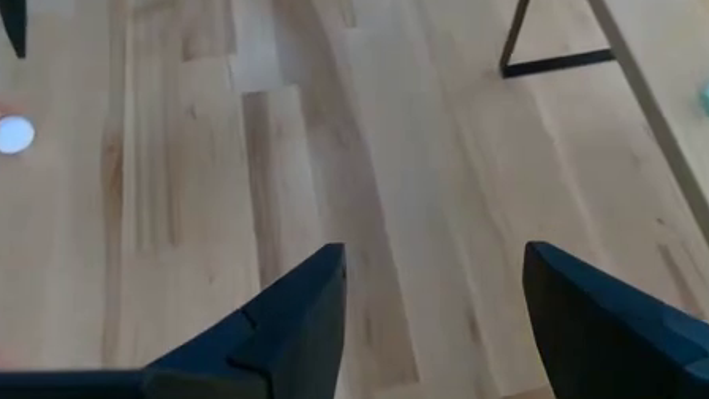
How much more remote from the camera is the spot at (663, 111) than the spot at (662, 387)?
15.0 cm
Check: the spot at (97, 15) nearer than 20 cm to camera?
no
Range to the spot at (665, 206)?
34.5 cm
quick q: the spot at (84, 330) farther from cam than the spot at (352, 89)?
no
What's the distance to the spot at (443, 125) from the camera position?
37.9 cm
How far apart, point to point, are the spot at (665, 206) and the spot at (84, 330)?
39.3 cm
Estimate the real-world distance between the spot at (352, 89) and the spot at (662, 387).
35.5 cm
